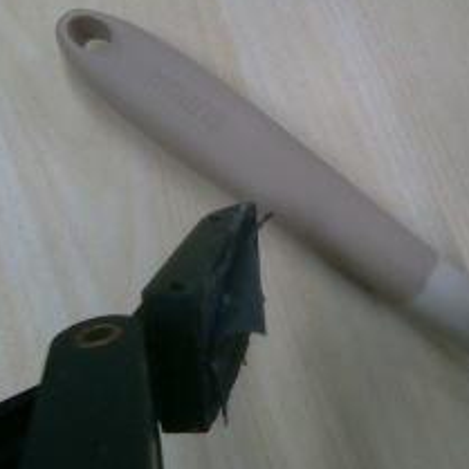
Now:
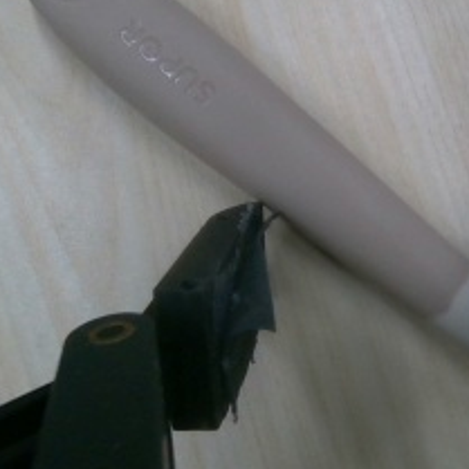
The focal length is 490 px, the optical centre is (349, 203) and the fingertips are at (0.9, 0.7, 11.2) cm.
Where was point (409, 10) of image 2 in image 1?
[376, 65]
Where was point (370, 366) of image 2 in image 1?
[358, 361]
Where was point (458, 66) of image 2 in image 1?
[418, 107]
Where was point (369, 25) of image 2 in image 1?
[344, 77]
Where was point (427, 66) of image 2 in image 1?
[393, 108]
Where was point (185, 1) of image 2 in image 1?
[195, 57]
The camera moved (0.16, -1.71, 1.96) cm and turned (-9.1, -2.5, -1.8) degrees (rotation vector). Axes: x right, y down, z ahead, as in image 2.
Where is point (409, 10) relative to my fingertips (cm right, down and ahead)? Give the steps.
Same point in image 1: (376, 65)
Lens distortion: small
Corrected for the turn = (376, 65) rotated by (9.1, 2.5, 1.8) degrees = (406, -23)
Shift in y = -23 − 10 = -33 px
Pixels from centre = -23 − 203 = -226 px
Depth = (focal length × move down − pixels from centre × move ahead) ÷ shift = (490 × (-1.71) − (-226) × 1.96) ÷ (-33) = (-837.9 − (-442.96)) ÷ (-33) = -394.94 ÷ (-33) = 12.0 cm
Right of the camera = (x − centre x) × depth ÷ focal length = (409 − 349) × 12.0 ÷ 490 = 1.5 cm
Down from the camera = (y − centre y) × depth ÷ focal length = (10 − 203) × 12.0 ÷ 490 = -4.7 cm
From the fingertips = (right, down, depth) − fingertips = (1.5, -4.7, 12.0) − (0.9, 0.7, 11.2) = (0.6, -5.4, 0.8) cm
Would the fingertips close on that exact spot? no
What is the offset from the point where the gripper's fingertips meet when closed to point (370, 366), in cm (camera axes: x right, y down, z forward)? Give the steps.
Same point in image 1: (358, 361)
Lens distortion: small
Corrected for the turn = (358, 361) rotated by (9.1, 2.5, 1.8) degrees = (375, 279)
Shift in y = 279 − 366 = -87 px
Pixels from centre = 279 − 203 = 76 px
Depth = (focal length × move down − pixels from centre × move ahead) ÷ shift = (490 × (-1.71) − 76 × 1.96) ÷ (-87) = (-837.9 − 148.96) ÷ (-87) = -986.86 ÷ (-87) = 11.3 cm
Right of the camera = (x − centre x) × depth ÷ focal length = (370 − 349) × 11.3 ÷ 490 = 0.5 cm
Down from the camera = (y − centre y) × depth ÷ focal length = (366 − 203) × 11.3 ÷ 490 = 3.8 cm
From the fingertips = (right, down, depth) − fingertips = (0.5, 3.8, 11.3) − (0.9, 0.7, 11.2) = (-0.4, 3.1, 0.1) cm
Would the fingertips close on that exact spot? no
